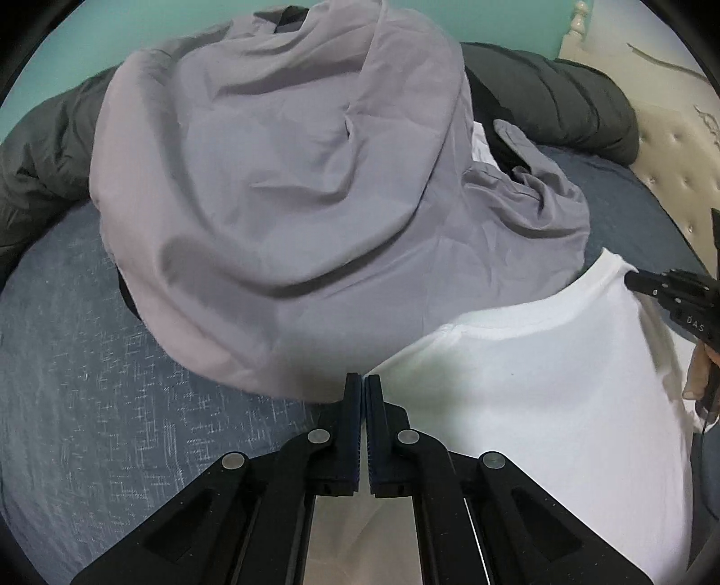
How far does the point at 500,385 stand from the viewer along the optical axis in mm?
153

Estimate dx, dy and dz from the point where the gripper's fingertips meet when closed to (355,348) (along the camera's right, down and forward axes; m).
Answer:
(-0.001, -0.014, 0.014)

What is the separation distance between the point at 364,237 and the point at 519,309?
11.9 centimetres

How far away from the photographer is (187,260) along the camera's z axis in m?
0.095

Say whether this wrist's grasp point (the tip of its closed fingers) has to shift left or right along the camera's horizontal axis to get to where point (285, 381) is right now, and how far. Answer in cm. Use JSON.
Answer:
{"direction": "left", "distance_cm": 3.5}

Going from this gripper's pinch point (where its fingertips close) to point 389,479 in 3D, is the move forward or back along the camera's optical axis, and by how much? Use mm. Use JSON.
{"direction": "back", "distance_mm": 67}

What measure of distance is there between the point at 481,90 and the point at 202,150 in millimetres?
389

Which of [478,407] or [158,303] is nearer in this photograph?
[158,303]

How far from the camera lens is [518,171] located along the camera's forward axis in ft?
0.900

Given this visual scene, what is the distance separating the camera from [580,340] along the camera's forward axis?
0.173 meters

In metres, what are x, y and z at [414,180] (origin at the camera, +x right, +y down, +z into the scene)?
(0.037, -0.085, 0.170)

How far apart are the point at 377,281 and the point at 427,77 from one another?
0.189 meters

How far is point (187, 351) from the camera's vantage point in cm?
11.6

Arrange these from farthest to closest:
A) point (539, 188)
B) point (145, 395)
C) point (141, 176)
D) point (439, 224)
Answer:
point (539, 188), point (439, 224), point (145, 395), point (141, 176)

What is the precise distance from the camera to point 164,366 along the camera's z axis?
147 millimetres

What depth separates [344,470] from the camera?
0.218 ft

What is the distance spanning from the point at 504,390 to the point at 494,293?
7.4cm

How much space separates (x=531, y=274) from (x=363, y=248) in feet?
0.520

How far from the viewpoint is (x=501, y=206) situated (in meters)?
0.221

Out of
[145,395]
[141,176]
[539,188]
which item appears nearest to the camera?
[141,176]

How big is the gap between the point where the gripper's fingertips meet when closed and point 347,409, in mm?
37

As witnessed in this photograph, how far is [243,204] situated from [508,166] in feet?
1.061

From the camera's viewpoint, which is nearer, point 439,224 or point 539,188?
point 439,224

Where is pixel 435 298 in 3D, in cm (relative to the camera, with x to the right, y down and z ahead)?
(4.9, -0.6, 17.3)

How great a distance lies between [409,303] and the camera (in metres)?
0.166

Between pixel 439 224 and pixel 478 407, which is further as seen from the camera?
pixel 439 224

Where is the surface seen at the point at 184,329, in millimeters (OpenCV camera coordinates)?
(-81, 10, 110)
